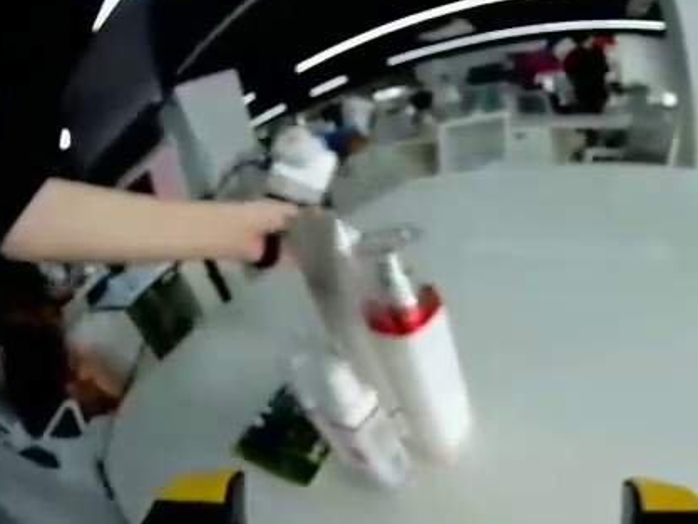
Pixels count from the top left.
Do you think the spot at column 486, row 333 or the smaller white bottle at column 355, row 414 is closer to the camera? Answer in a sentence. When the spot at column 486, row 333 and the smaller white bottle at column 355, row 414 are compared by distance to the camera, the closer is the smaller white bottle at column 355, row 414.
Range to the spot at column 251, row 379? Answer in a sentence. The spot at column 251, row 379 is at a depth of 41.8 cm.
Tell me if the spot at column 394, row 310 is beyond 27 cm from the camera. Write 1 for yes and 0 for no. 0
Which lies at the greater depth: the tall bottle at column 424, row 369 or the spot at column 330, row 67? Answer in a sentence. Ranking the tall bottle at column 424, row 369 and the spot at column 330, row 67 by depth, the farther comes out as the spot at column 330, row 67.
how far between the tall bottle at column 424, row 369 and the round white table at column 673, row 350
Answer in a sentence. The tall bottle at column 424, row 369 and the round white table at column 673, row 350 are 23.8 cm apart.
